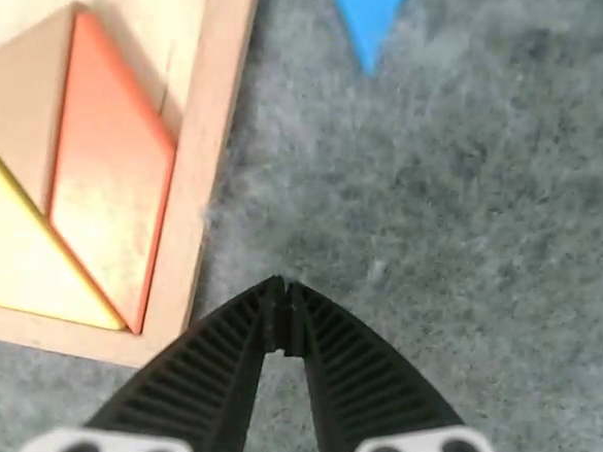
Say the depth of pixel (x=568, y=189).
121 mm or so.

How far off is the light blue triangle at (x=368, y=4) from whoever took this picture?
Depth: 102 mm.

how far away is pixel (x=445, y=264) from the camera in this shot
The depth is 126 mm.

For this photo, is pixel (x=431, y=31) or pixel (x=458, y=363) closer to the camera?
That's pixel (x=431, y=31).

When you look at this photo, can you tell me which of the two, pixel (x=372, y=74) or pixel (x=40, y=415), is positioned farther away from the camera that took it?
I think pixel (x=40, y=415).

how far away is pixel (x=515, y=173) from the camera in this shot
About 120 mm.

